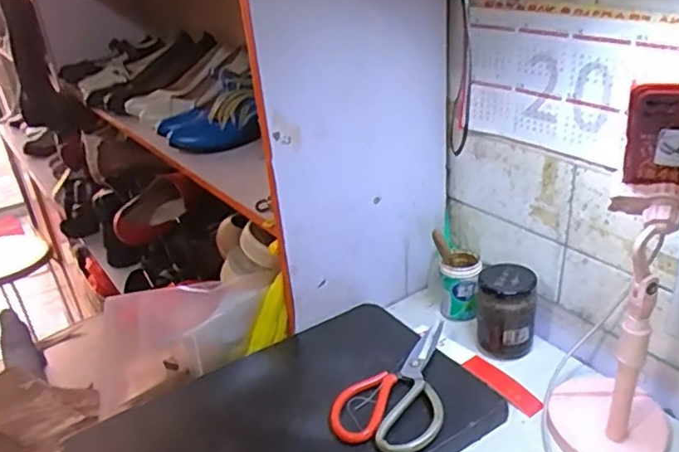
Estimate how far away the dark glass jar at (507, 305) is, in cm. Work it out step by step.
Opposite edges: (508, 263), (505, 359)
True span ≈ 11.3 cm
Apparent span = √((508 - 505)² + (359 - 263)²) = 96 px
Focal length ≈ 610 px
Depth = focal length × true span / apparent span = 610 × 11.3 / 96 = 71.8 cm
